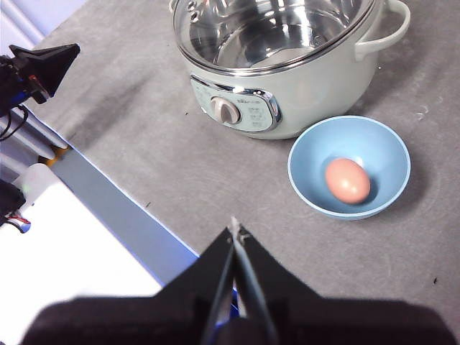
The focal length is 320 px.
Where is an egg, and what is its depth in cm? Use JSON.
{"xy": [348, 180], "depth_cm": 34.7}
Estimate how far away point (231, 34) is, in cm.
45.4
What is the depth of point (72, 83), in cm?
63.1
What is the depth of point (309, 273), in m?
0.347
